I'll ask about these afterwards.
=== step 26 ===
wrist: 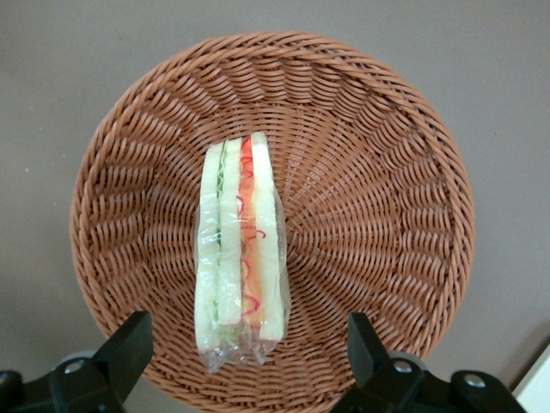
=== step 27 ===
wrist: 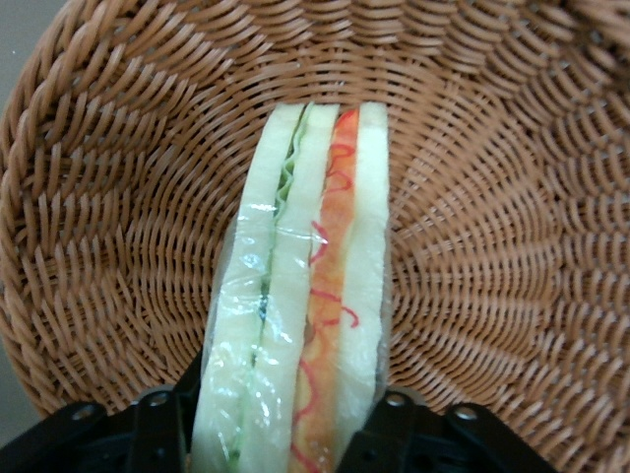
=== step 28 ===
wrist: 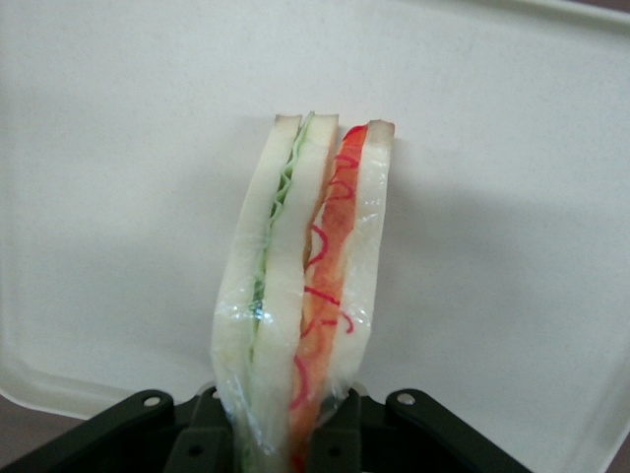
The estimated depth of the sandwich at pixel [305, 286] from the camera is 12.3 cm.
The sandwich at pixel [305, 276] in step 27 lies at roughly 11.3 cm from the camera.
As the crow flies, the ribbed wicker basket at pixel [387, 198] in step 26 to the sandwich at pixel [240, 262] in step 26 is 14.8 cm.
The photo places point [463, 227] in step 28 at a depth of 19.5 cm.
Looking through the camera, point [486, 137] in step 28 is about 18.1 cm away.
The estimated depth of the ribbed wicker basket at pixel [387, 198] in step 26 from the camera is 27.7 cm.
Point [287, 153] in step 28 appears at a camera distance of 15.3 cm.
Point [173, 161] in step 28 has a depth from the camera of 19.3 cm.
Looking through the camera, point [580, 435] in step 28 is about 22.9 cm away.
